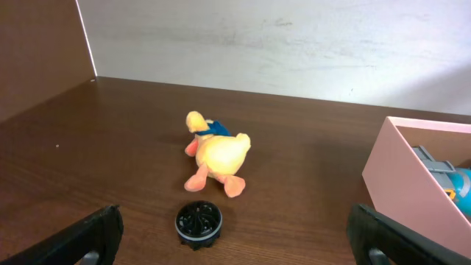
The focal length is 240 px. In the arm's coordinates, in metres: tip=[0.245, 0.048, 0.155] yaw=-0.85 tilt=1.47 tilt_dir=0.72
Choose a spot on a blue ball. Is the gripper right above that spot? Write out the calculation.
Blue ball: at (460, 177)
Where the gripper would land: below the image
Offset right in the image ≈ 0.274 m
Offset up in the image ≈ 0.151 m
Image right, in the arm's axes = (cos(yaw), sin(yaw)) = (cos(-0.85), sin(-0.85)) = (0.660, -0.751)
Image up, in the arm's axes = (-sin(yaw), cos(yaw)) = (0.751, 0.660)
Move = offset right · image right + offset up · image up = 0.274 · (0.660, -0.751) + 0.151 · (0.751, 0.660) = (0.294, -0.106) m
Goal = tip + move = (0.245, 0.048) + (0.294, -0.106) = (0.539, -0.058) m
Length of the move = √(0.294² + (-0.106)²) = 0.313 m
Lined up (within 0.02 m)? 0.313 ≥ 0.02, so no
